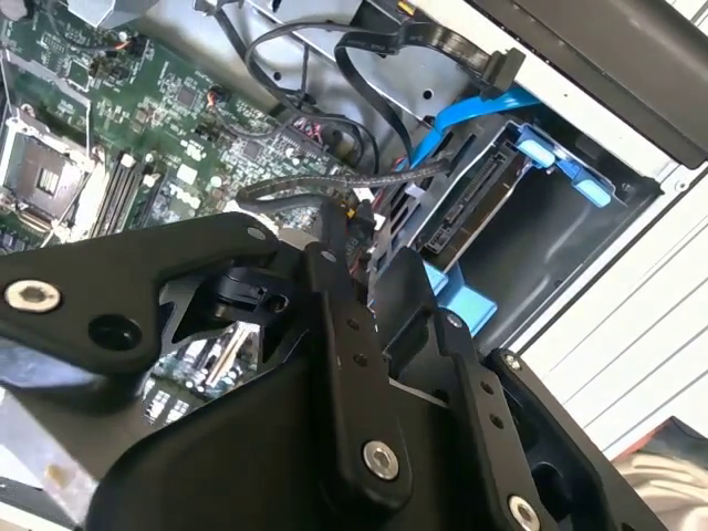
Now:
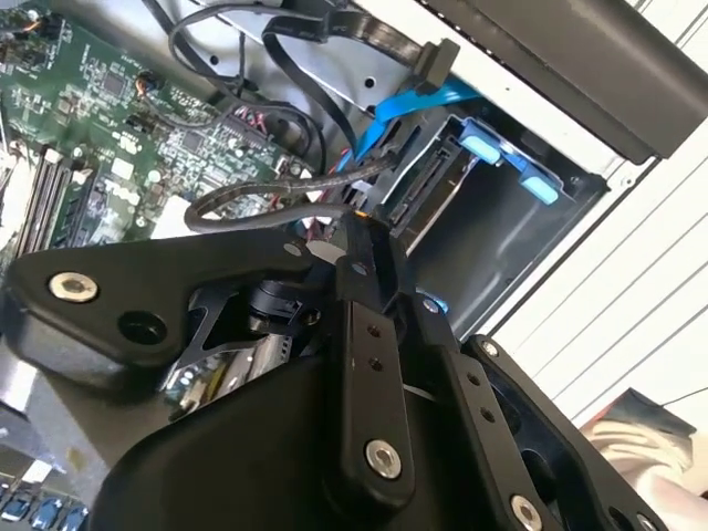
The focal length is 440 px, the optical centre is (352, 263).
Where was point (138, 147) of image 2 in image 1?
[203, 154]
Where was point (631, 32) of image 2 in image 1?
[686, 44]
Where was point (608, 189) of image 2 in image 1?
[662, 193]
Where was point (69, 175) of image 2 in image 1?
[139, 179]
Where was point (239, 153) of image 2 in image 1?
[295, 161]
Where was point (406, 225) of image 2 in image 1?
[460, 225]
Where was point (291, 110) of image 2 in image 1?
[347, 121]
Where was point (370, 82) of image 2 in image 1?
[427, 94]
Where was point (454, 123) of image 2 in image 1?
[510, 129]
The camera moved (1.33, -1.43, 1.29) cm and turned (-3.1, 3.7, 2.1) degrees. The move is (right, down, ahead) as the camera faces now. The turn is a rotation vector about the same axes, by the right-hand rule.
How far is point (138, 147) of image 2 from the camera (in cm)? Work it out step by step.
Same point in image 1: (203, 154)
Lens distortion: small
Corrected for the turn = (203, 154) rotated by (3.1, -3.7, -2.1) degrees = (164, 132)
Disparity in x = 164 − 138 = 26 px
Pixels from centre = 164 − 352 = -188 px
Depth = (focal length × move right − pixels from centre × move ahead) ÷ disparity = (440 × 1.33 − (-188) × 1.29) ÷ 26 = (585.2 − (-242.52)) ÷ 26 = 827.72 ÷ 26 = 31.8 cm
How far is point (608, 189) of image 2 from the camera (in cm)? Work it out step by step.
Same point in image 1: (662, 193)
Lens distortion: small
Corrected for the turn = (662, 193) rotated by (3.1, -3.7, -2.1) degrees = (621, 161)
Disparity in y = 161 − 189 = -28 px
Pixels from centre = 161 − 263 = -102 px
Depth = (focal length × move down − pixels from centre × move ahead) ÷ disparity = (440 × (-1.43) − (-102) × 1.29) ÷ (-28) = (-629.2 − (-131.58)) ÷ (-28) = -497.62 ÷ (-28) = 17.8 cm
